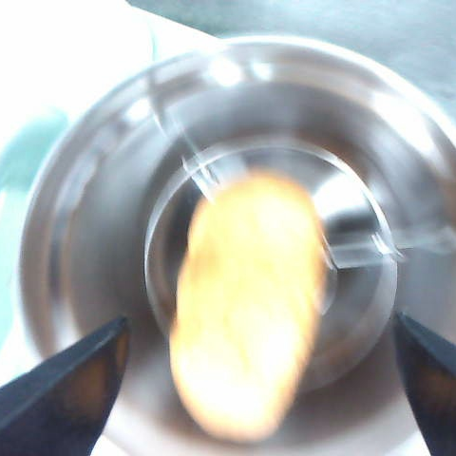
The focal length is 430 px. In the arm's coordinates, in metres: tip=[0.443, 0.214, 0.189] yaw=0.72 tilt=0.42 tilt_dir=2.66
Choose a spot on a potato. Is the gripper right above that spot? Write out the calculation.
Potato: at (248, 305)
Going straight down, the gripper lands at: (274, 314)
Error right in the picture ≈ -0.009 m
Error up in the picture ≈ 0.004 m
Picture right, in the arm's axes = (cos(yaw), sin(yaw)) = (cos(0.72), sin(0.72)) = (0.752, 0.659)
Picture up, in the arm's axes = (-sin(yaw), cos(yaw)) = (-0.659, 0.752)
Move = error right * picture right + error up * picture up = -0.009 * (0.752, 0.659) + 0.004 * (-0.659, 0.752) = (-0.009, -0.003) m
Target = tip + move = (0.443, 0.214) + (-0.009, -0.003) = (0.434, 0.211) m
Distance to move = sqrt((-0.009)^2 + (-0.003)^2) = 0.009 m
Lined up (within 0.02 m)? 0.009 < 0.02, so yes
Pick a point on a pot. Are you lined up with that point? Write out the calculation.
Pot: at (92, 238)
Going straight down, the gripper lands at: (274, 314)
Error right in the picture ≈ -0.071 m
Error up in the picture ≈ 0.025 m
Picture right, in the arm's axes = (cos(yaw), sin(yaw)) = (cos(0.72), sin(0.72)) = (0.752, 0.659)
Picture up, in the arm's axes = (-sin(yaw), cos(yaw)) = (-0.659, 0.752)
Move = error right * picture right + error up * picture up = -0.071 * (0.752, 0.659) + 0.025 * (-0.659, 0.752) = (-0.070, -0.028) m
Target = tip + move = (0.443, 0.214) + (-0.070, -0.028) = (0.373, 0.186) m
Distance to move = sqrt((-0.070)^2 + (-0.028)^2) = 0.075 m
Lined up (within 0.02 m)? 0.075 >= 0.02, so no
